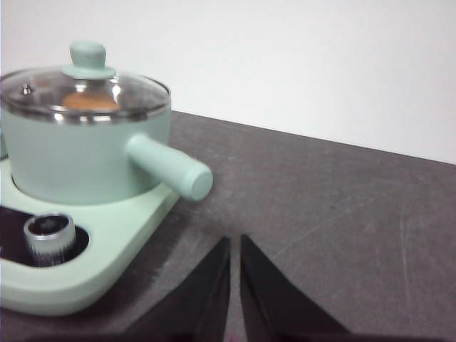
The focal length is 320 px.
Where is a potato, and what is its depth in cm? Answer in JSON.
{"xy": [90, 102], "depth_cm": 27.2}
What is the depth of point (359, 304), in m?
0.310
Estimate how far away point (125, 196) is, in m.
0.310
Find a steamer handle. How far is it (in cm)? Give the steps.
Location: (170, 167)
Edges: (160, 181), (177, 150)
Apparent size = √((177 − 160)² + (181 − 150)²) = 35 px
Real size ≈ 3.0 cm
Distance = focal length × real size ÷ apparent size = 320 × 3.0 ÷ 35 = 27.4 cm
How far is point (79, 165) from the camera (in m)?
0.277
